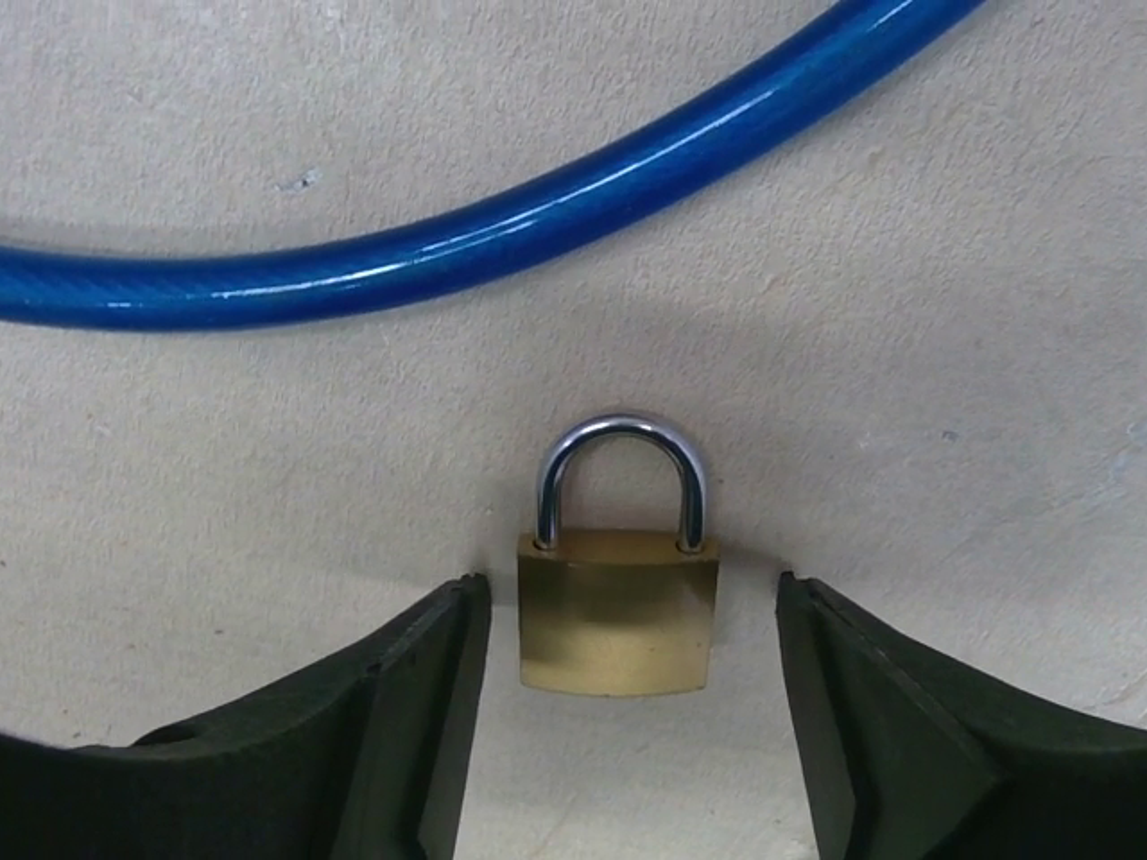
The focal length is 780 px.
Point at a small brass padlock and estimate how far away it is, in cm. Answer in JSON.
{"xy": [617, 586], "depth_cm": 14.2}
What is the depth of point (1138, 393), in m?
0.137
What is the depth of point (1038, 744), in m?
0.064
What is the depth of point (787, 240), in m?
0.125
